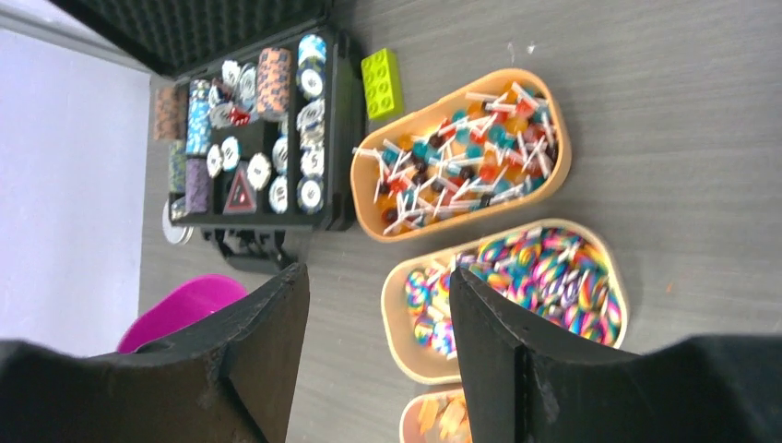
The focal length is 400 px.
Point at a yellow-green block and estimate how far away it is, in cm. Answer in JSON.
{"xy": [383, 83], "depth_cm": 39.3}
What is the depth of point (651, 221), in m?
0.277
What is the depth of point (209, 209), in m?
0.519
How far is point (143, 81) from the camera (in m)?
0.804
